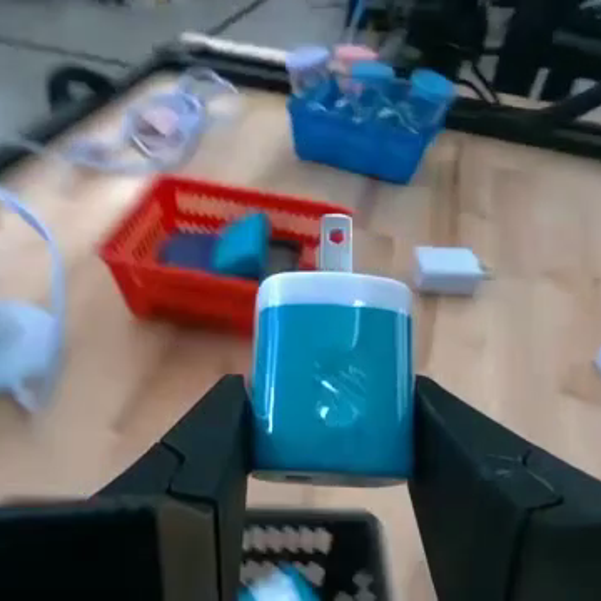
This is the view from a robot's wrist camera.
Q1. Looking from the camera, on which side of the white plug block @ (x=449, y=272) would you fail to find the little teal block @ (x=239, y=259), right or left?
A1. right

Q2. Does a push to the left in the image carry the little teal block @ (x=239, y=259) away from or toward the white plug block @ (x=449, y=272)?
A2. away from

